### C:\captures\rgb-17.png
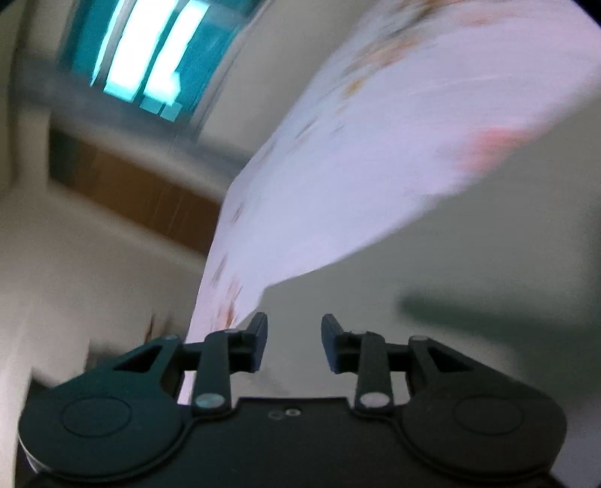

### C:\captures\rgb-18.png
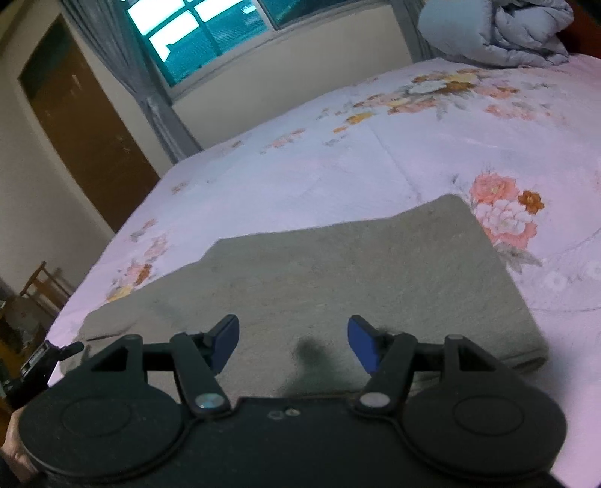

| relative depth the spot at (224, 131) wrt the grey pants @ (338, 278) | 143.1 cm. |
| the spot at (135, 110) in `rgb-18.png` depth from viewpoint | 156.0 cm. |
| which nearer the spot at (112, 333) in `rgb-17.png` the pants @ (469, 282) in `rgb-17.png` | The pants @ (469, 282) in `rgb-17.png`. |
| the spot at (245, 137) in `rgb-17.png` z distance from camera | 176.0 cm. |
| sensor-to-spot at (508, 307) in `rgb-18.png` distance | 15.4 cm. |
